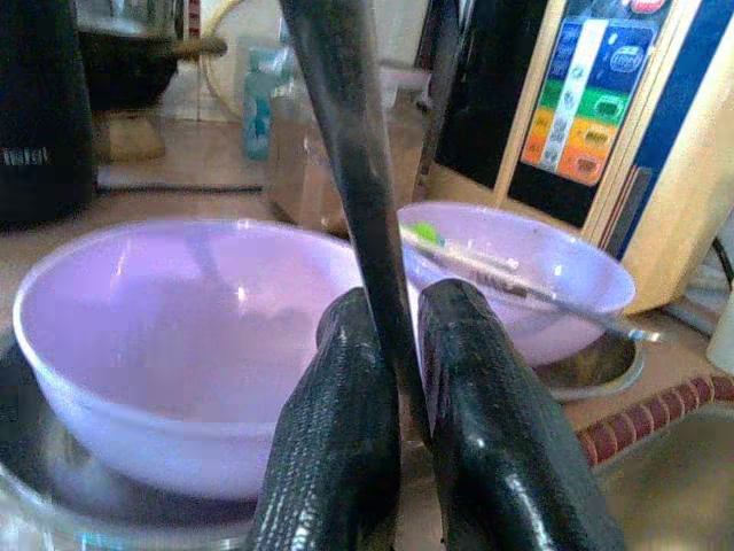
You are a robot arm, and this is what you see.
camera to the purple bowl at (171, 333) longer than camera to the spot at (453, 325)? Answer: yes
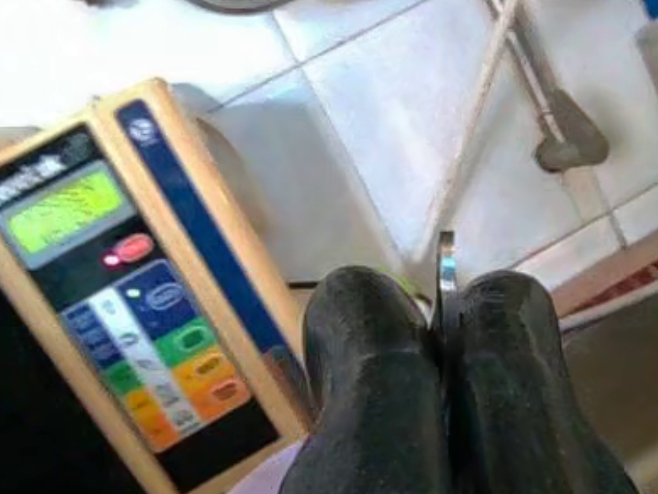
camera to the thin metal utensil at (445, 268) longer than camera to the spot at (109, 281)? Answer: no
